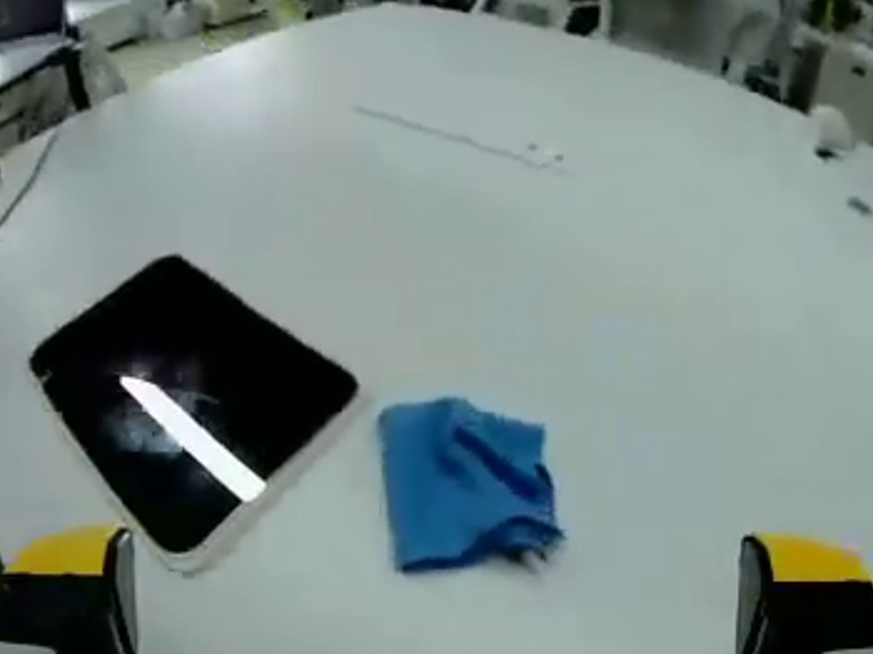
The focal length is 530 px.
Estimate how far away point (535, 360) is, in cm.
34.3
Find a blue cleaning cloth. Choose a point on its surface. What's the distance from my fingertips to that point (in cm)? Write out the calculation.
Where the fingertips would meet: at (458, 516), depth ≈ 12.8 cm
Blue cleaning cloth: at (467, 478), depth ≈ 26.0 cm
Ahead = object depth - fingertip depth = 26.0 - 12.8 = 13.2 cm
Right of the fingertips ≈ 1.6 cm
Down from the fingertips ≈ 3.6 cm
Total distance = √(ahead² + right² + down²) = √(13.2² + 1.6² + 3.6²) = 13.8 cm
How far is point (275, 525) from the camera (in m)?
0.26
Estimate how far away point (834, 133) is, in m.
0.67
